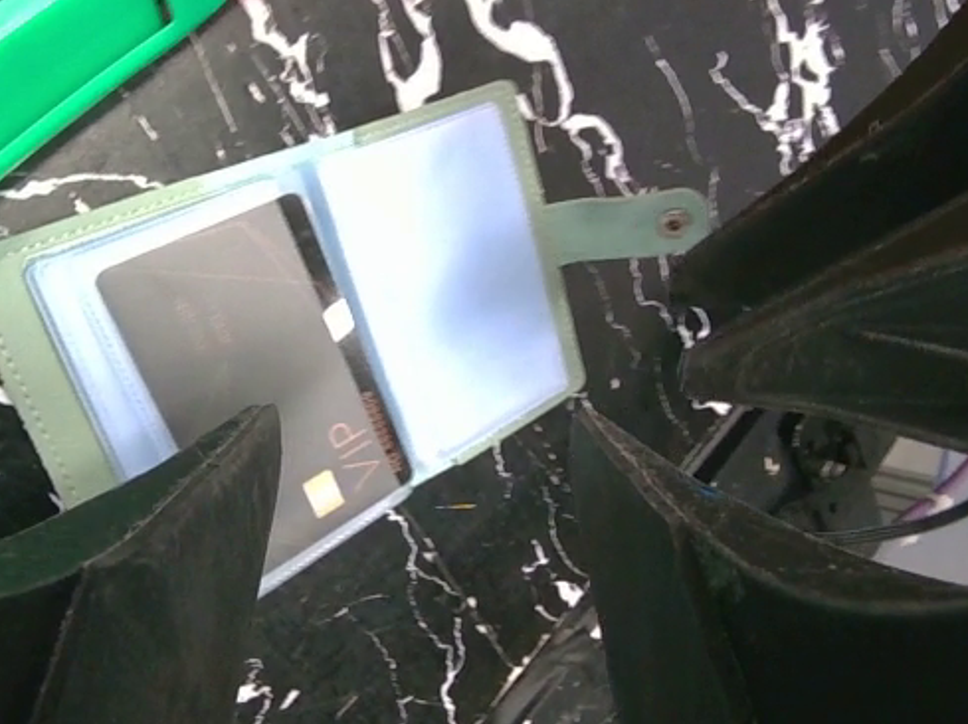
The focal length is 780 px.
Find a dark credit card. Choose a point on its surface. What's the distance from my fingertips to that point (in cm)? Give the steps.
Where the fingertips would meet: at (423, 429), depth ≈ 14.9 cm
Dark credit card: at (224, 313), depth ≈ 18.8 cm
Ahead = object depth - fingertip depth = 18.8 - 14.9 = 3.9 cm
Right of the fingertips ≈ -4.8 cm
Down from the fingertips ≈ -2.3 cm
Straight-line distance = sqrt(ahead^2 + right^2 + down^2) = sqrt(3.9^2 + (-4.8)^2 + (-2.3)^2) = 6.6 cm
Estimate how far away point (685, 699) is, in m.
0.080
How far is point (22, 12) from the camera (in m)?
0.129
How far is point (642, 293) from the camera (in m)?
0.290
